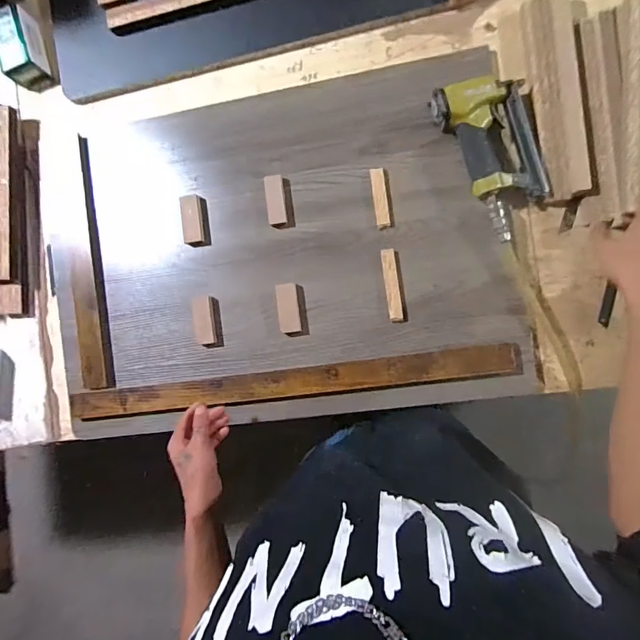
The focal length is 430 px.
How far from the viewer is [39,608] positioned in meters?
1.64

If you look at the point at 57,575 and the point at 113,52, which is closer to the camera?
the point at 113,52

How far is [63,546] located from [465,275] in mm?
1902

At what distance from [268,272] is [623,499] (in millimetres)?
544

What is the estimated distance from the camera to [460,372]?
66.0 cm

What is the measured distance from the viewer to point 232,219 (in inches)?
28.32

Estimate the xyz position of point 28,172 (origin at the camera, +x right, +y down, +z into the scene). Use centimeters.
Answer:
(-54.2, -27.4, 79.2)

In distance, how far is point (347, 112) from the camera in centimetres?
70.8

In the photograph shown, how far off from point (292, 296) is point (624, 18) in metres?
0.62

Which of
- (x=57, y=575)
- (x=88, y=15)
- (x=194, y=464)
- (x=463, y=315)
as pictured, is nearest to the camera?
(x=194, y=464)

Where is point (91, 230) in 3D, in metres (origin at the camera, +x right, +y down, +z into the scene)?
(-0.400, -0.157, 0.744)

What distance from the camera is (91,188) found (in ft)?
2.45

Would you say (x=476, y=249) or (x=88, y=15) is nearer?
(x=476, y=249)

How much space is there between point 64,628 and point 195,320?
1.71 m

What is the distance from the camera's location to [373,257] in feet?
2.27

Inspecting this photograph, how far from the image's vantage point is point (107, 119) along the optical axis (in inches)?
29.55

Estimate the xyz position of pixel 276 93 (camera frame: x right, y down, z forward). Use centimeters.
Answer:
(-7.5, -39.0, 73.2)

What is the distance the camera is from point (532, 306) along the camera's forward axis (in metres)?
0.66

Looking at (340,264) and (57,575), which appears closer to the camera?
(340,264)

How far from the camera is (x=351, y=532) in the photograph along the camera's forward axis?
316 millimetres

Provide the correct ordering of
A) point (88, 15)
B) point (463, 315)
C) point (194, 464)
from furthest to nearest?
point (88, 15) > point (463, 315) > point (194, 464)

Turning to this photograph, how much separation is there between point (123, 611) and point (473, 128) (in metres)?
2.11

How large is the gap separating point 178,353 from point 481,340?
499mm
